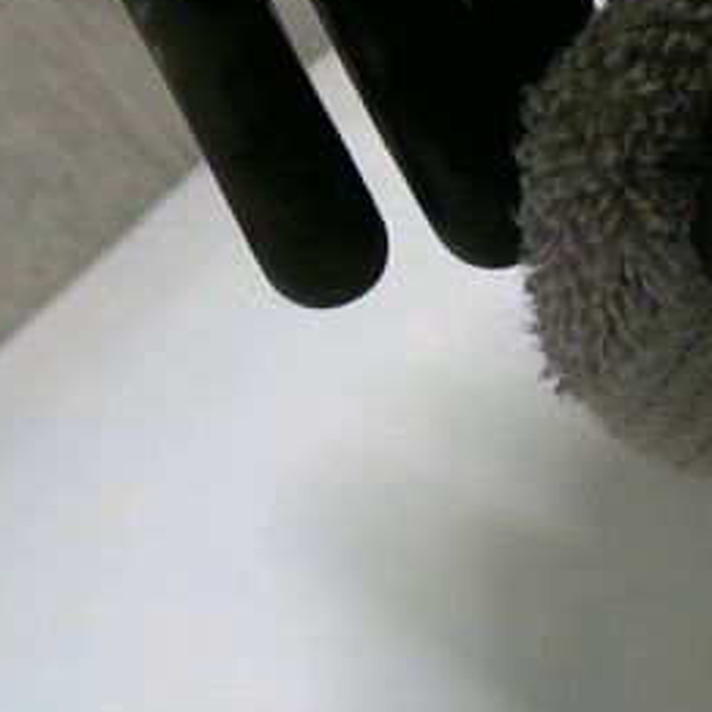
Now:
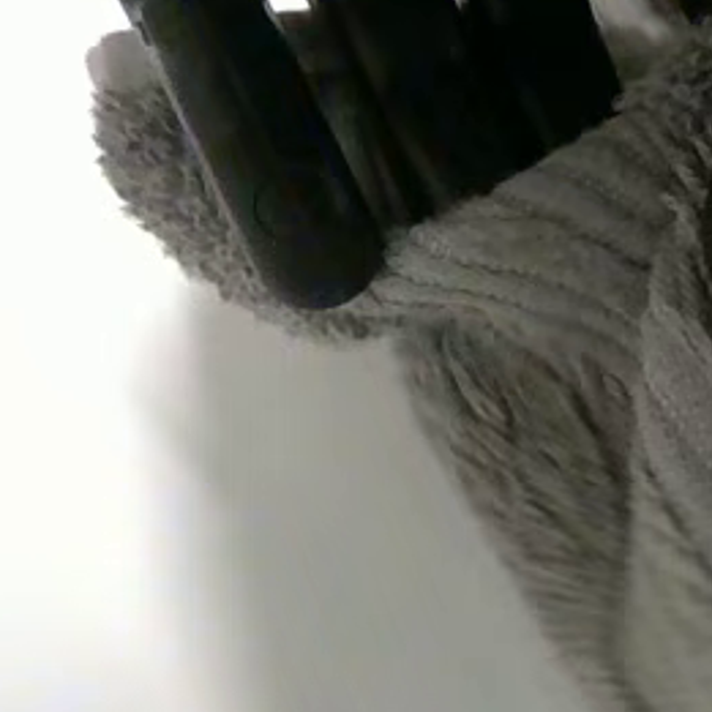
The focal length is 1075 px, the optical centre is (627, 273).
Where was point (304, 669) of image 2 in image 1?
out of view
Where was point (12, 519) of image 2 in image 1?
out of view
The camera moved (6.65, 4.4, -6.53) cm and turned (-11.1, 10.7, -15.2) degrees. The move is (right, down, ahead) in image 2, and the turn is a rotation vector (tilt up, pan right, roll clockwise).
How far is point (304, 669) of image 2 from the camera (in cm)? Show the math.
Same point in image 1: out of view, so can't triangulate
Depth by eye: about 25.8 cm
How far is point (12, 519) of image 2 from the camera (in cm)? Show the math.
Same point in image 1: out of view, so can't triangulate
Depth by eye: about 28.3 cm
